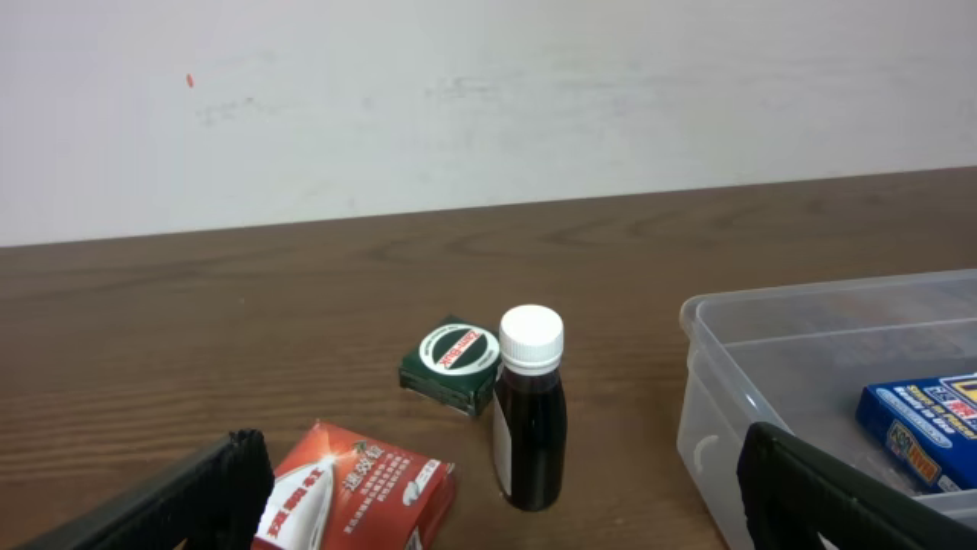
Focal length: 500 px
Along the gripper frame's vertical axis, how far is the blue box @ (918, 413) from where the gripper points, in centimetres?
Down by 11 centimetres

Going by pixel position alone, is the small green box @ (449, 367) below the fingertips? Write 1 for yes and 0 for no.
0

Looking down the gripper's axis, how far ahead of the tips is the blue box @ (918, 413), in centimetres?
14 centimetres

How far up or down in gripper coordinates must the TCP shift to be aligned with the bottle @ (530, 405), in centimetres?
Down by 9 centimetres

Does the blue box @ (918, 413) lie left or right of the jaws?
Right

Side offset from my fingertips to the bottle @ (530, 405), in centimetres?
Right by 2 centimetres

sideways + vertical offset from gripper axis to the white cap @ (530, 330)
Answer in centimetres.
Right by 2 centimetres; down by 5 centimetres

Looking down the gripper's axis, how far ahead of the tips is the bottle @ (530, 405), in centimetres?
11 centimetres

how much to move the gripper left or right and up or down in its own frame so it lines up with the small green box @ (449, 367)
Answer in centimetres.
Left by 3 centimetres; down by 13 centimetres

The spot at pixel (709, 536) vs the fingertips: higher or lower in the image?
Lower

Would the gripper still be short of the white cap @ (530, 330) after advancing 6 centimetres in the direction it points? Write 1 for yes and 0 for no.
1

